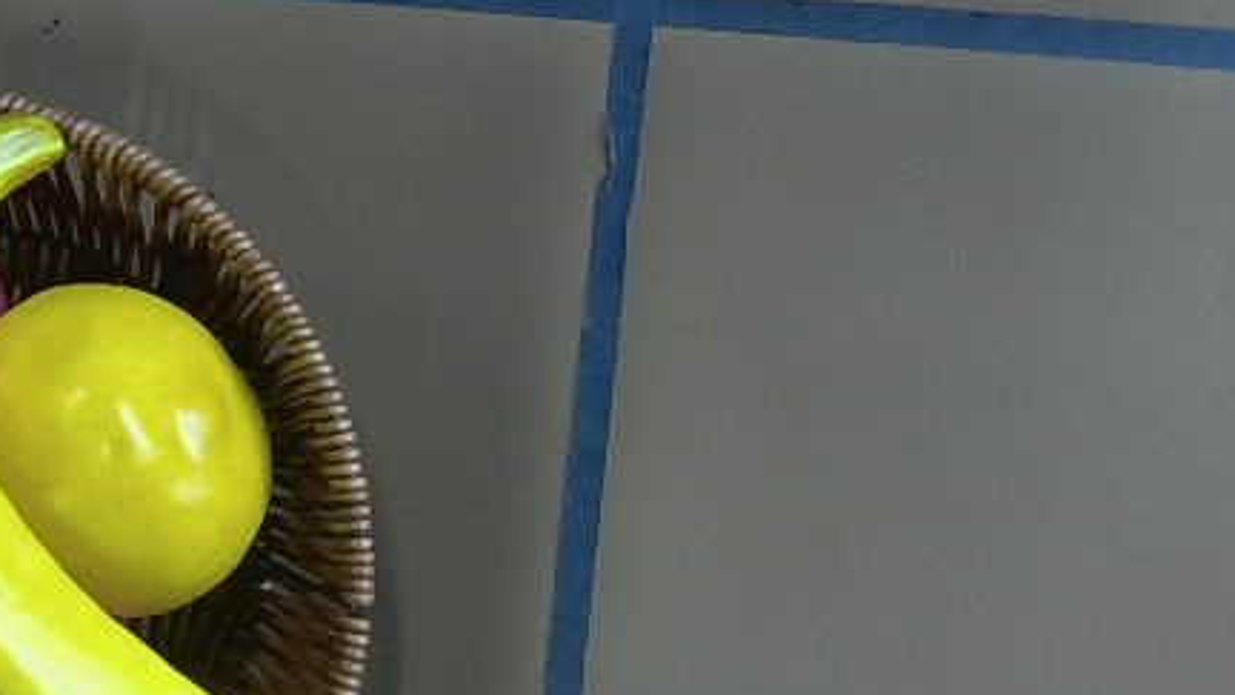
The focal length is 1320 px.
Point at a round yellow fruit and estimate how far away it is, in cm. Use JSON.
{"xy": [118, 421], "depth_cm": 27.9}
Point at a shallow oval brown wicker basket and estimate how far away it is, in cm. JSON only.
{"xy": [278, 639], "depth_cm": 33.3}
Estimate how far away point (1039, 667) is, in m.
0.335
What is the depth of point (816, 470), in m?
0.341
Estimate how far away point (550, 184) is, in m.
0.347
